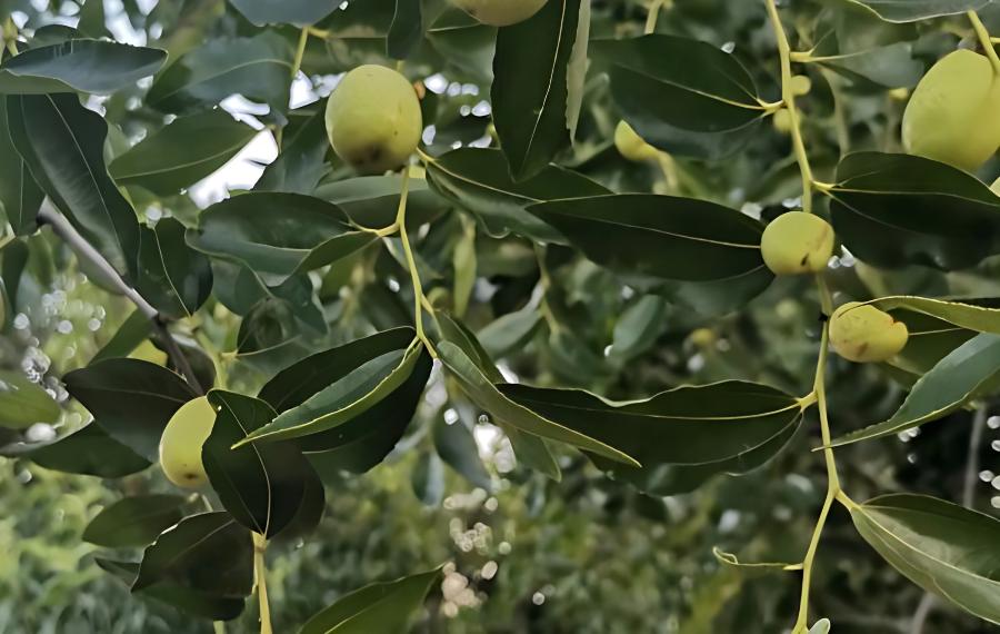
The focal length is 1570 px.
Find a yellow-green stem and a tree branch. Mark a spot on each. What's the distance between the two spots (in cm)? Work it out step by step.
Yellow-green stem: at (413, 266), depth ≈ 33.2 cm
Tree branch: at (122, 287), depth ≈ 40.1 cm
Gap in the image plane ≈ 7.8 cm
Depth gap = 40.1 - 33.2 = 6.9 cm
Total distance = sqrt(gap in the image plane^2 + depth gap^2) = sqrt(7.8^2 + 6.9^2) = 10.4 cm
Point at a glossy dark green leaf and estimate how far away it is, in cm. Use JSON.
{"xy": [659, 236], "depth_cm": 36.0}
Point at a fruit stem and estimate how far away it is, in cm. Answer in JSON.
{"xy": [829, 458], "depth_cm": 33.8}
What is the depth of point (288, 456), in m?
0.335
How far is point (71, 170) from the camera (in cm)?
35.3
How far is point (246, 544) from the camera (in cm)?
36.6
